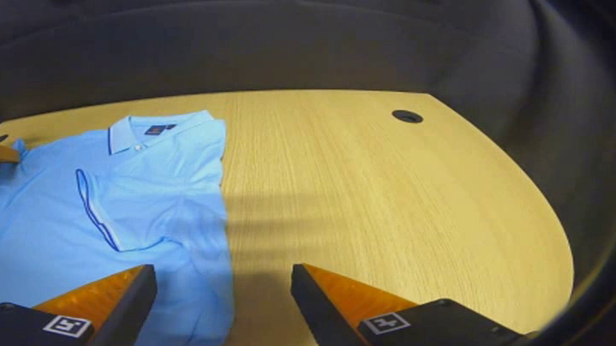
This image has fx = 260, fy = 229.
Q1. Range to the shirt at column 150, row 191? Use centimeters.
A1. approx. 24.4 cm

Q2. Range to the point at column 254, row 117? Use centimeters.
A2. approx. 39.9 cm

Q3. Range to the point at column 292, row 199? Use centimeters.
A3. approx. 26.8 cm

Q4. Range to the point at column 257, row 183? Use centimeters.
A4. approx. 27.9 cm

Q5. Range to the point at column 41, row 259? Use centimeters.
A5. approx. 13.4 cm

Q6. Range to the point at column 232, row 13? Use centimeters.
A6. approx. 33.5 cm

